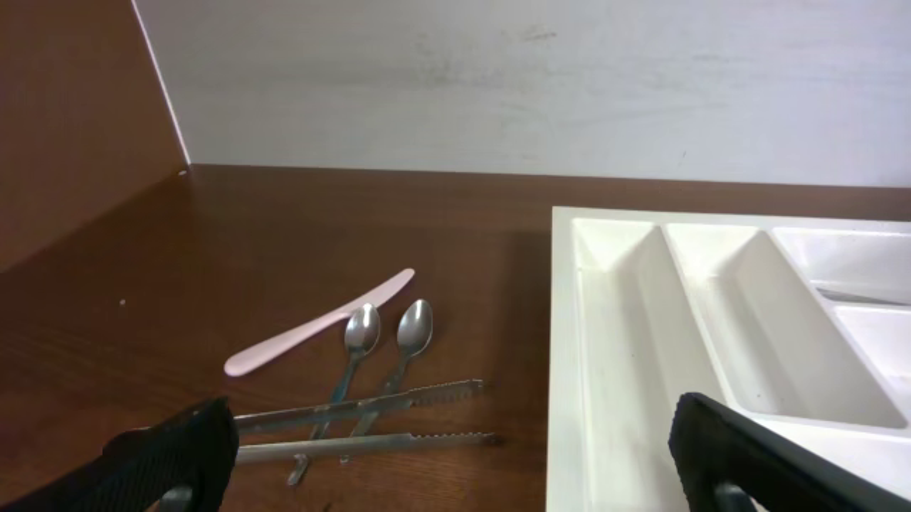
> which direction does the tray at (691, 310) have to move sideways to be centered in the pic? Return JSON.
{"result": "left"}
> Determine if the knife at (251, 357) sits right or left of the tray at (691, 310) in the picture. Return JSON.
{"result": "left"}
